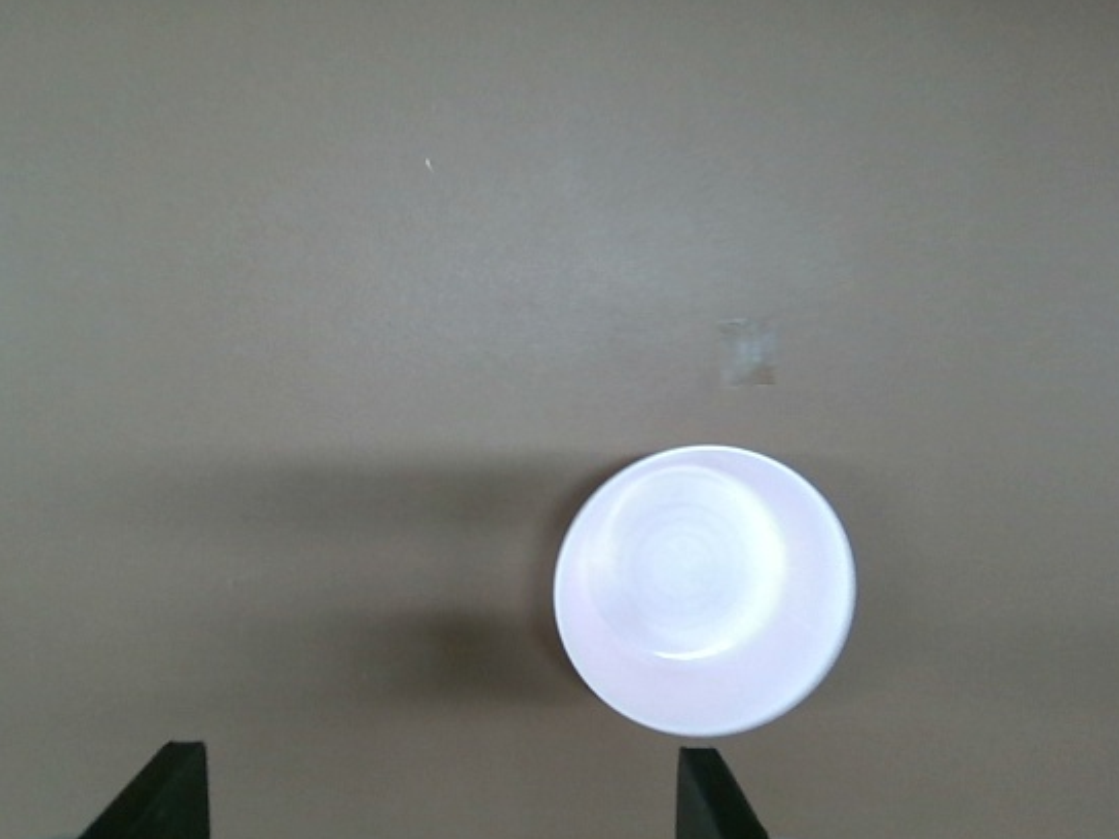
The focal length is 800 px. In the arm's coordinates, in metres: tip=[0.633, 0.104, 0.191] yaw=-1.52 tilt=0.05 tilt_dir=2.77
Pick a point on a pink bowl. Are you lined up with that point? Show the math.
Pink bowl: at (704, 591)
Going straight down, the gripper lands at: (483, 537)
Gap right in the image ≈ 0.101 m
Gap up in the image ≈ -0.025 m
Image right, in the arm's axes = (cos(yaw), sin(yaw)) = (cos(-1.52), sin(-1.52)) = (0.051, -0.999)
Image up, in the arm's axes = (-sin(yaw), cos(yaw)) = (0.999, 0.051)
Move = gap right × image right + gap up × image up = 0.101 × (0.051, -0.999) + (-0.025) × (0.999, 0.051) = (-0.020, -0.102) m
Goal = tip + move = (0.633, 0.104) + (-0.020, -0.102) = (0.613, 0.002) m
Distance to move = √((-0.020)² + (-0.102)²) = 0.104 m
Lined up (within 0.02 m)? 0.104 ≥ 0.02, so no
